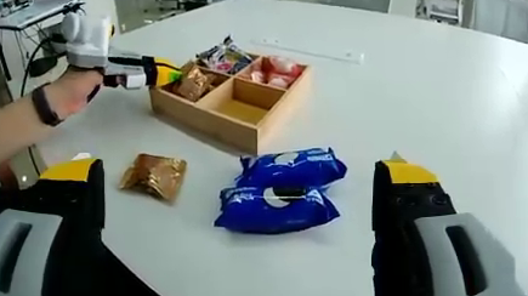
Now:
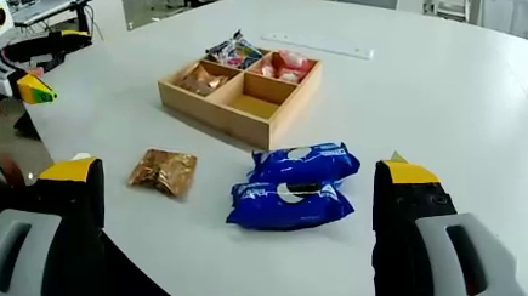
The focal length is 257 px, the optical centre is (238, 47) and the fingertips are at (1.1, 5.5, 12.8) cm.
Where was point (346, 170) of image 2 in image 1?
[333, 175]
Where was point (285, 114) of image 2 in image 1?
[274, 119]
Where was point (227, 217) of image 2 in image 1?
[215, 221]
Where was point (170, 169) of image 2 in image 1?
[160, 173]
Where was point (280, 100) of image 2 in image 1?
[269, 105]
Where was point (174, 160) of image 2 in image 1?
[164, 165]
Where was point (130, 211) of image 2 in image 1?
[121, 215]
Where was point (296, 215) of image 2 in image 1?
[282, 219]
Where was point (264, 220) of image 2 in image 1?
[250, 224]
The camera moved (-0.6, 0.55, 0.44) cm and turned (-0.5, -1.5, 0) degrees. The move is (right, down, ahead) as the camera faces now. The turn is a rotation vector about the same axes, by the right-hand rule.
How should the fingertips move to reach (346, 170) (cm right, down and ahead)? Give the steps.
In image 1: (333, 175)
Lens distortion: too large to triangulate
Depth by eye ≈ 22.8 cm
Right of the camera ≈ 11.2 cm
Down from the camera ≈ 12.8 cm
Offset = (right, down, depth) - fingertips = (11.2, 12.8, 22.8) - (1.1, 5.5, 12.8) = (10.1, 7.3, 10.0) cm
Between the fingers? no
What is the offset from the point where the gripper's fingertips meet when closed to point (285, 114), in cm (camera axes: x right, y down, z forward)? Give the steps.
In image 1: (274, 119)
Lens distortion: small
Without the rotation = (274, 119) rotated by (0.5, 1.5, 0) degrees = (281, 117)
Disparity in x = 281 - 285 = -4 px, too small to triangulate
Depth by eye ≈ 33.1 cm
Right of the camera ≈ 6.3 cm
Down from the camera ≈ 9.0 cm
Offset = (right, down, depth) - fingertips = (6.3, 9.0, 33.1) - (1.1, 5.5, 12.8) = (5.2, 3.5, 20.3) cm
Between the fingers? no
